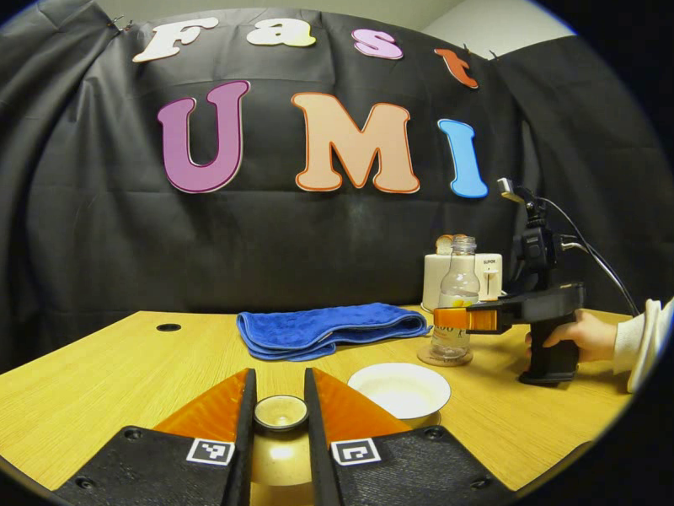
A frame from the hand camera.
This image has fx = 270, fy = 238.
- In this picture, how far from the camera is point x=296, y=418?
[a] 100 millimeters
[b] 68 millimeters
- [a] 100 millimeters
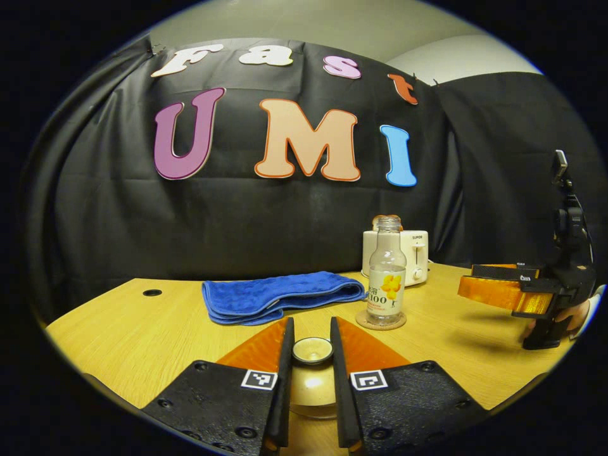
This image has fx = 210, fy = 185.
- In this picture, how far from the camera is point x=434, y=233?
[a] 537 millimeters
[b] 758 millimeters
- [b] 758 millimeters
